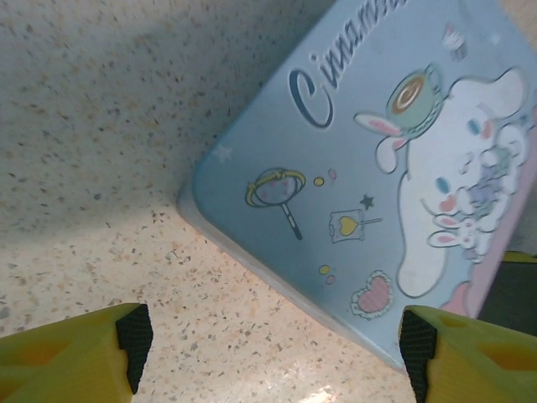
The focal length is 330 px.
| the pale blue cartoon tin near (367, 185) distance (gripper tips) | 2.4 in |
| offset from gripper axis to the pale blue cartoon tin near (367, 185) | 1.4 in right, then 0.9 in up |
